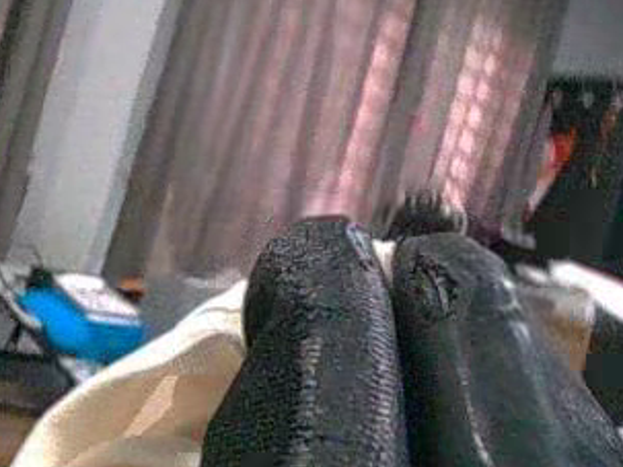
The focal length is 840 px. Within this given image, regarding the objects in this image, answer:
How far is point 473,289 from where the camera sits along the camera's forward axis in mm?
80

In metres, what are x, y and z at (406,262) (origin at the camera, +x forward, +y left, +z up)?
(0.090, -0.010, -0.003)

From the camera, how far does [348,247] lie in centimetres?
8.5

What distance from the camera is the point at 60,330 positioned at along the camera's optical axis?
1327 millimetres

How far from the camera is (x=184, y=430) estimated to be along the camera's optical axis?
10.4 centimetres

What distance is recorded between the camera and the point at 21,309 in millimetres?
1415

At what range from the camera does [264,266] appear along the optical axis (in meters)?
0.086

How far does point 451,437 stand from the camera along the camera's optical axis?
0.066 metres

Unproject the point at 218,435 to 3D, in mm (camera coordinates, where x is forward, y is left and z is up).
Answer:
(69, 8, -16)

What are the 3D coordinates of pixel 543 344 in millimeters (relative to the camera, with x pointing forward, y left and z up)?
(73, -20, -10)

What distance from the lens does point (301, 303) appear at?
0.244 feet

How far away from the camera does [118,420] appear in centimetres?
10.7
